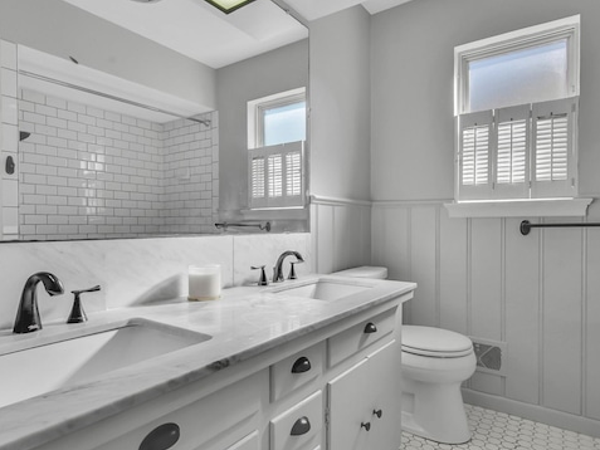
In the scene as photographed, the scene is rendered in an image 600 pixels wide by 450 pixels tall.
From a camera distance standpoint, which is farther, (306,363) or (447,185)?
(447,185)

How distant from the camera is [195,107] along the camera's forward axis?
4.64 ft

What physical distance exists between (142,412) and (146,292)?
27.2 inches

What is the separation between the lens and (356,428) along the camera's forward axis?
1.29 meters

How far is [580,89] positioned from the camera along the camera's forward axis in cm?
204

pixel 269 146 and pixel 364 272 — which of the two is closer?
pixel 269 146

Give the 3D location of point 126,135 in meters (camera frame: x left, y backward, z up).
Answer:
(0.52, -1.14, 0.27)

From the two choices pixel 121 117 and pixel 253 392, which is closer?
pixel 253 392

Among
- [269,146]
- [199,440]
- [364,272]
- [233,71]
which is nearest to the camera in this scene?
[199,440]

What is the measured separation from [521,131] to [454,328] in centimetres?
123

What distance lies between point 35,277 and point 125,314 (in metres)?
0.26

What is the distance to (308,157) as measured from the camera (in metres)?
2.09

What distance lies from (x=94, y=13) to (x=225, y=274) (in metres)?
0.97

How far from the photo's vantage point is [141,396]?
0.58 meters

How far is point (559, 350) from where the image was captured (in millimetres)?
2074

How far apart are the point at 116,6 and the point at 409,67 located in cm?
197

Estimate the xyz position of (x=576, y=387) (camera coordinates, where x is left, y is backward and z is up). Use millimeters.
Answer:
(-1485, -2023, -877)

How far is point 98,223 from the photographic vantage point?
1099mm

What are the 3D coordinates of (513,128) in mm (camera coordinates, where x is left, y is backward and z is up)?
(-1209, -2180, 542)

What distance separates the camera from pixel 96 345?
3.11 feet

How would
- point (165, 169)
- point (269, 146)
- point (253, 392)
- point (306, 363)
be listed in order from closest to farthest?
point (253, 392) → point (306, 363) → point (165, 169) → point (269, 146)

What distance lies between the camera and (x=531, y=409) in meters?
2.14

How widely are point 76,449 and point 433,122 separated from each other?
2.48 meters
